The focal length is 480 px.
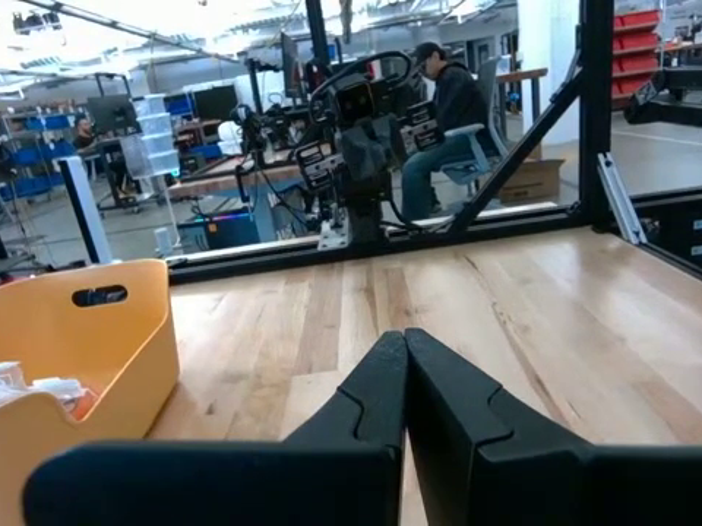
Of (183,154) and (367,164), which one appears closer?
(367,164)

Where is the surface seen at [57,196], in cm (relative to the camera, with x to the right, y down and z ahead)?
(-293.0, -66.6, 477.2)

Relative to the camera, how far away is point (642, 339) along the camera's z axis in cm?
42.9

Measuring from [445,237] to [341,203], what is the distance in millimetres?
176

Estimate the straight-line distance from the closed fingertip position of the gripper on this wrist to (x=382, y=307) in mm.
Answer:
482

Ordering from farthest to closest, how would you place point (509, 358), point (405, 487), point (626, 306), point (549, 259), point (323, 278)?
point (323, 278) > point (549, 259) > point (626, 306) > point (509, 358) > point (405, 487)

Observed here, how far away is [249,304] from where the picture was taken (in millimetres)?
664

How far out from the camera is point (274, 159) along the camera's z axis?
235.3 cm

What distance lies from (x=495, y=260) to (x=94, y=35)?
4.977 metres

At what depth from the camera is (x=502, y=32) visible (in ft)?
15.201

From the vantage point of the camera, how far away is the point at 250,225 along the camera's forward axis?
2488 mm

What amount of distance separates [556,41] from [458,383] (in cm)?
534.5

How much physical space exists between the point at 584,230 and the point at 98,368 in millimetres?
698

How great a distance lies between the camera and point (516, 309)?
528 mm

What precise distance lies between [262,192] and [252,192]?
0.067 m

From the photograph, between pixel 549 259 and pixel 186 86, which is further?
pixel 186 86

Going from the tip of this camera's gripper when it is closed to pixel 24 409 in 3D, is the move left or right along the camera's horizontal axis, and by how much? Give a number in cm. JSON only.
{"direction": "left", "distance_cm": 19.4}

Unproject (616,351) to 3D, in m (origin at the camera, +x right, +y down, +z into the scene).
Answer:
(0.239, 0.080, 0.419)

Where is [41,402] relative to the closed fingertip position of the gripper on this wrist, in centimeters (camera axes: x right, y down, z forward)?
(-19.0, 6.0, 16.4)

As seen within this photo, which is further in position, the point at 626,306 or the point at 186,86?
the point at 186,86

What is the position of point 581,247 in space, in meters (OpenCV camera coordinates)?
(0.331, -0.022, 0.671)

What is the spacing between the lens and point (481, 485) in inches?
2.37

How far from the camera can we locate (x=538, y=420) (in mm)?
63

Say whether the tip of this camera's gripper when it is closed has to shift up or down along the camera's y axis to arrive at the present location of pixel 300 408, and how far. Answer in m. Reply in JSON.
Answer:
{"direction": "down", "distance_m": 0.109}

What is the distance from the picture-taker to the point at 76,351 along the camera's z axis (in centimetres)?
51.0

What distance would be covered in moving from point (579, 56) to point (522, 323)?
0.429 m

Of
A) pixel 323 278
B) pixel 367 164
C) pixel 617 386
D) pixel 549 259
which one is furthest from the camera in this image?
pixel 323 278
